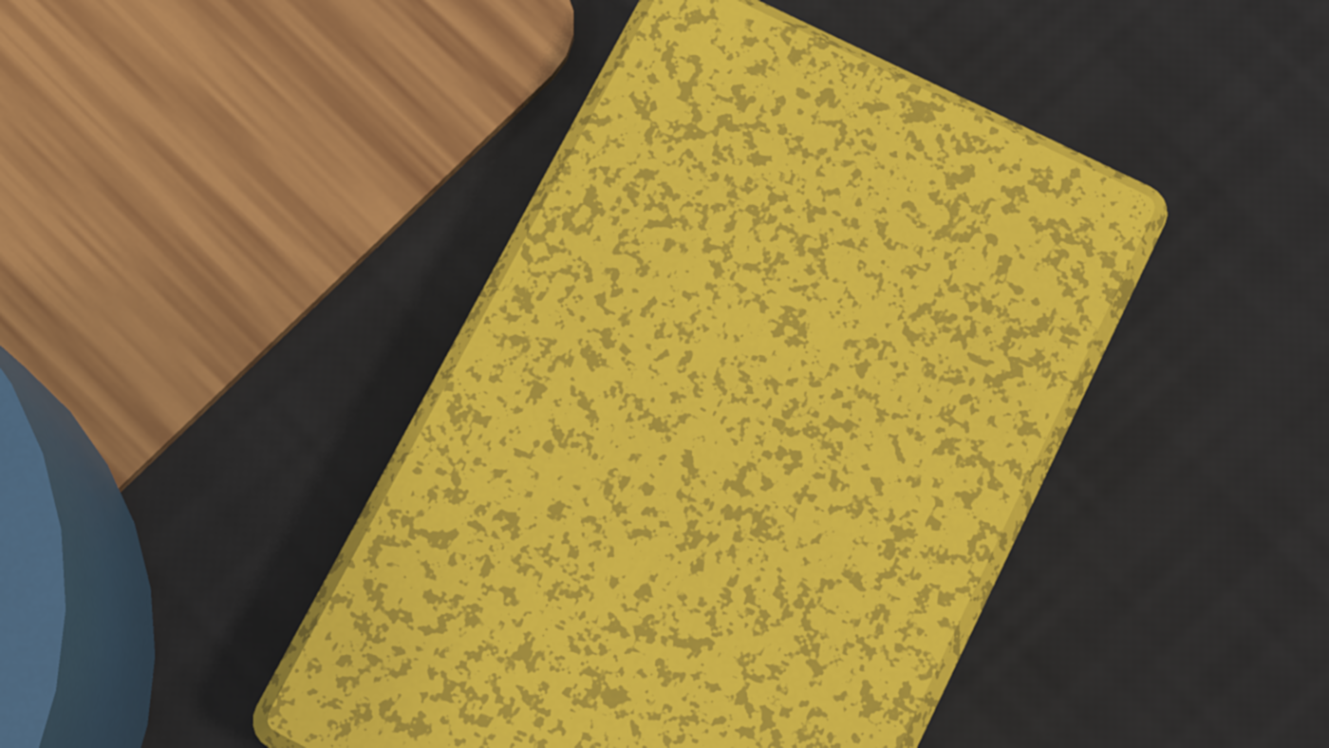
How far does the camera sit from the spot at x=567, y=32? around 31.9cm
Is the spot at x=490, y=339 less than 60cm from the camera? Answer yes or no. yes
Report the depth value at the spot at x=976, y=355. around 28.3cm
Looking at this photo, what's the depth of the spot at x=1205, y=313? around 31.3cm
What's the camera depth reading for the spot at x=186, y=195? around 31.3cm
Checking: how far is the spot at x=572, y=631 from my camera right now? around 27.4cm
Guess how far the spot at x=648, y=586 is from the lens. around 27.6cm
